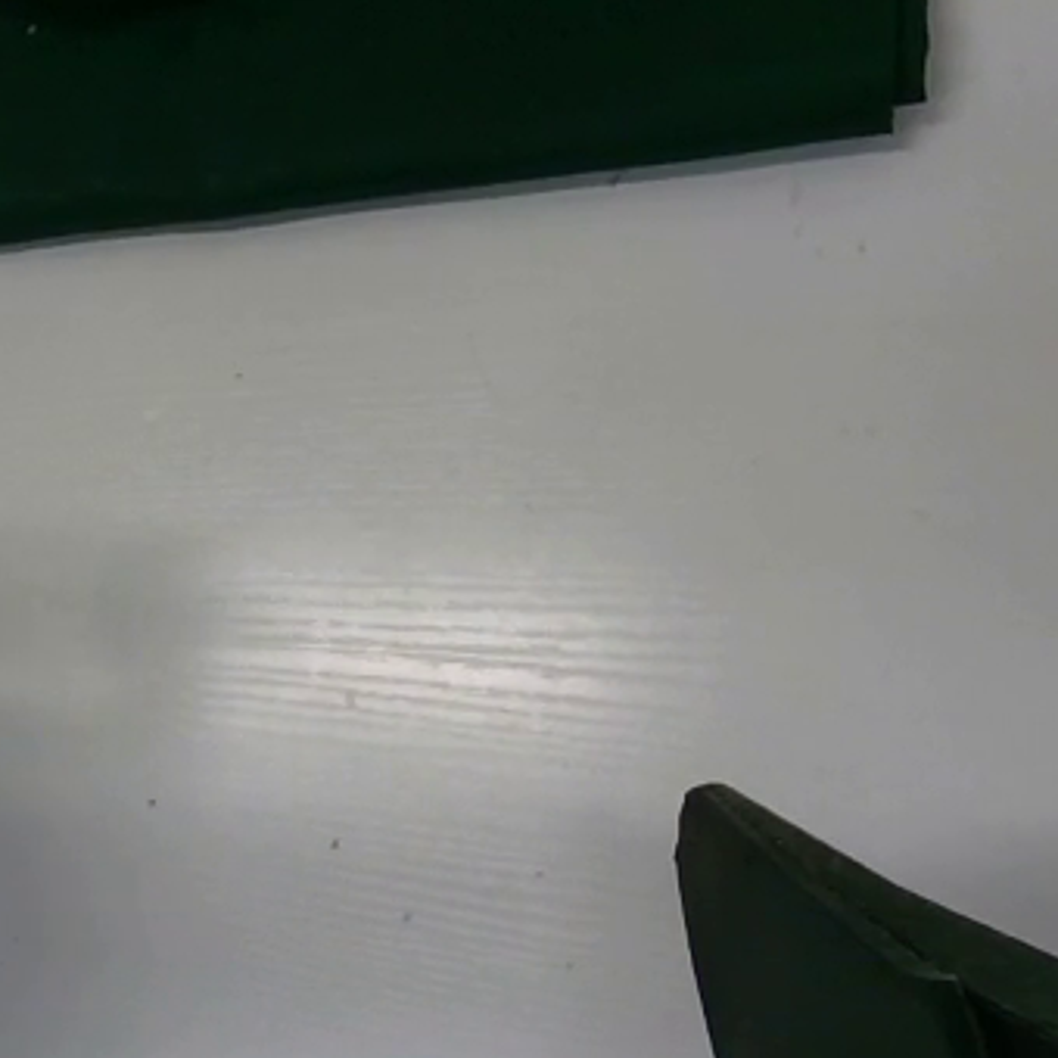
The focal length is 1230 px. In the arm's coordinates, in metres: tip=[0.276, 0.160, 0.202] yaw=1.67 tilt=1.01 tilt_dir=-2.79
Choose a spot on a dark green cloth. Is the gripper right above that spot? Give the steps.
Dark green cloth: pixel (262, 63)
Going straight down, the gripper lands at: (621, 787)
Offset right in the picture ≈ -0.097 m
Offset up in the picture ≈ 0.213 m
Picture right, in the arm's axes = (cos(yaw), sin(yaw)) = (cos(1.67), sin(1.67)) = (-0.099, 0.995)
Picture up, in the arm's axes = (-sin(yaw), cos(yaw)) = (-0.995, -0.099)
Move = offset right · picture right + offset up · picture up = -0.097 · (-0.099, 0.995) + 0.213 · (-0.995, -0.099) = (-0.202, -0.118) m
Target = tip + move = (0.276, 0.160) + (-0.202, -0.118) = (0.074, 0.042) m
Distance to move = √((-0.202)² + (-0.118)²) = 0.234 m
Lined up (within 0.02 m)? 0.234 ≥ 0.02, so no
